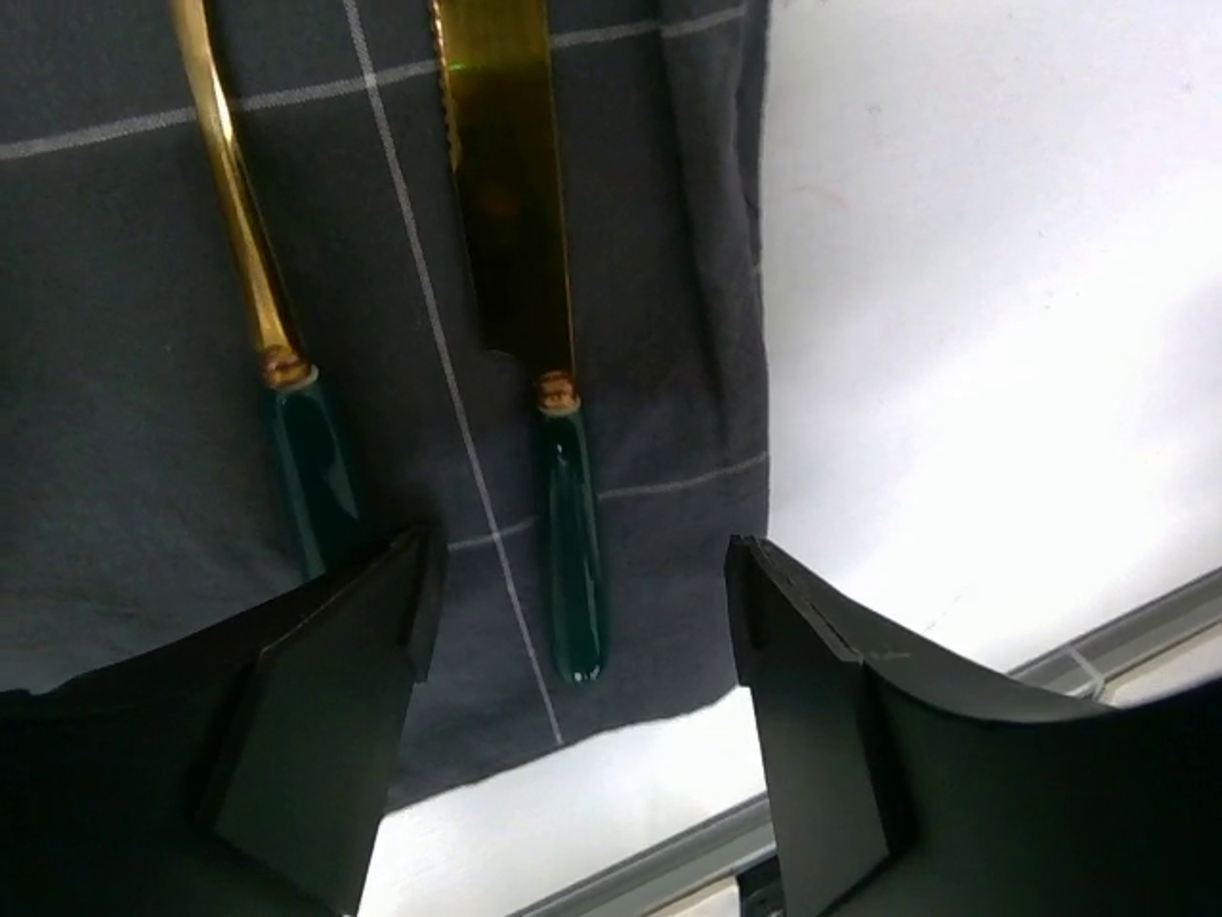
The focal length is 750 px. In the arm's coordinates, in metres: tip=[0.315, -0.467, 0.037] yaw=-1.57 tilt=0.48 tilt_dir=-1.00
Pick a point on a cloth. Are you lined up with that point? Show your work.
Cloth: at (146, 524)
Going straight down, the gripper lands at: (568, 529)
Error right in the image: about -0.071 m
Error up in the image: about 0.023 m
Image right, in the arm's axes = (cos(yaw), sin(yaw)) = (cos(-1.57), sin(-1.57)) = (0.001, -1.000)
Image up, in the arm's axes = (-sin(yaw), cos(yaw)) = (1.000, 0.001)
Move = error right * image right + error up * image up = -0.071 * (0.001, -1.000) + 0.023 * (1.000, 0.001) = (0.023, 0.071) m
Target = tip + move = (0.315, -0.467) + (0.023, 0.071) = (0.338, -0.396) m
Length of the move = sqrt(0.023^2 + 0.071^2) = 0.075 m
Lined up (within 0.02 m)? 0.075 >= 0.02, so no
